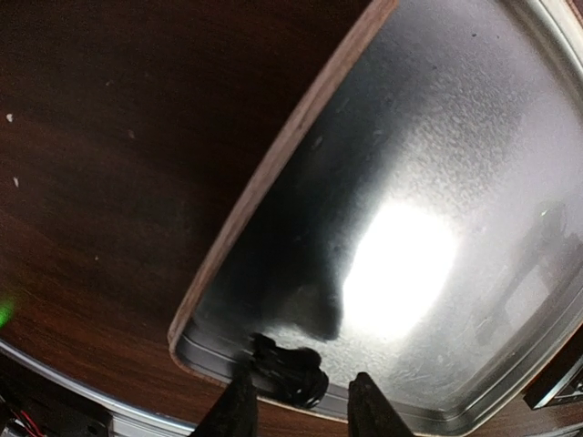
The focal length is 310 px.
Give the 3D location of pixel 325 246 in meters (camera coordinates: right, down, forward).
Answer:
(0.008, 0.006, 0.092)

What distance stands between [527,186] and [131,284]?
144mm

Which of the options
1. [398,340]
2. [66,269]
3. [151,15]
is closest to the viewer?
[151,15]

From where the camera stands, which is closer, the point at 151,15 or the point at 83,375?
the point at 151,15

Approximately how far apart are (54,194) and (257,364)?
0.091m

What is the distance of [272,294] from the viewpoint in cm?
9.8

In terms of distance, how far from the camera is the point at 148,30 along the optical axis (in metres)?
0.063

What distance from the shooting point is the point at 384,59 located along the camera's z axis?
7.1cm

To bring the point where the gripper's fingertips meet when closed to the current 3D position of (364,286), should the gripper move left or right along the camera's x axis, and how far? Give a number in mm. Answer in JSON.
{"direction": "right", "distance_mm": 21}

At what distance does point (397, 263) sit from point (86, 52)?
116 mm

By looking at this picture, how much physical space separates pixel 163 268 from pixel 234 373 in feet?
0.147

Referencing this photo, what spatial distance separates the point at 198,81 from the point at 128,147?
0.027 m

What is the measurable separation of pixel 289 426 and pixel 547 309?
146 mm

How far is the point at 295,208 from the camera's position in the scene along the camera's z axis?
0.283ft

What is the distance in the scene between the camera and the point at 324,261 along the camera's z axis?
0.094 metres

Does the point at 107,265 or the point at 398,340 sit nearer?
the point at 107,265

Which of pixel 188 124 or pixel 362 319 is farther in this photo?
pixel 362 319

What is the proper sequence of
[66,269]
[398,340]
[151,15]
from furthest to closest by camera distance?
1. [398,340]
2. [66,269]
3. [151,15]

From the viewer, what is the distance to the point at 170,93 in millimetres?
71

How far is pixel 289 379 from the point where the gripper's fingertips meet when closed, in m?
0.006

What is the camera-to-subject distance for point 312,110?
0.063 metres

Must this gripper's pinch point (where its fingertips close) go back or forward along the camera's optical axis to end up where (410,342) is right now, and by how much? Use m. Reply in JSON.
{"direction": "forward", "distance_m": 0.019}

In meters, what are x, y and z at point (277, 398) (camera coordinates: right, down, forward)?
(-0.008, 0.061, 0.097)

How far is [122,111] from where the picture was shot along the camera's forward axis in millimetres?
71

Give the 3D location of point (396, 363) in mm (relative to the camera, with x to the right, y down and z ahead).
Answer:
(41, 58, 117)

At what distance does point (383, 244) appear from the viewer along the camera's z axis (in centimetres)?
9.3

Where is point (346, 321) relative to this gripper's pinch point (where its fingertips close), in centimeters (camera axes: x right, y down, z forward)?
(1.6, -1.9, 1.2)
